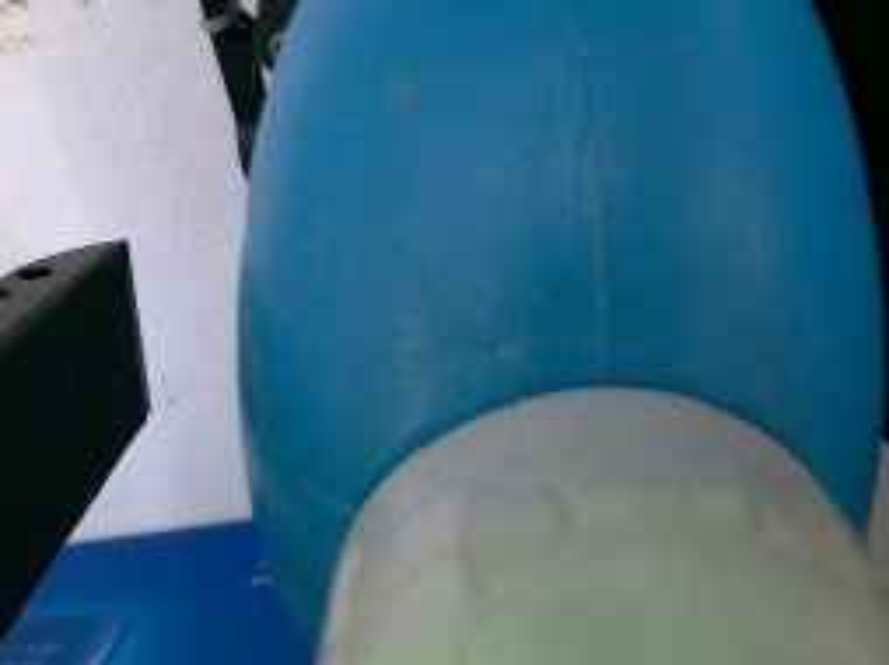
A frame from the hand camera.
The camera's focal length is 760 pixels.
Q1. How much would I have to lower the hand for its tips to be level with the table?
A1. about 14.7 cm

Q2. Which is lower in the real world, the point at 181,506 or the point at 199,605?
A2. the point at 181,506

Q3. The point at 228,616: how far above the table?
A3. about 5.4 cm

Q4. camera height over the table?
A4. about 25.2 cm

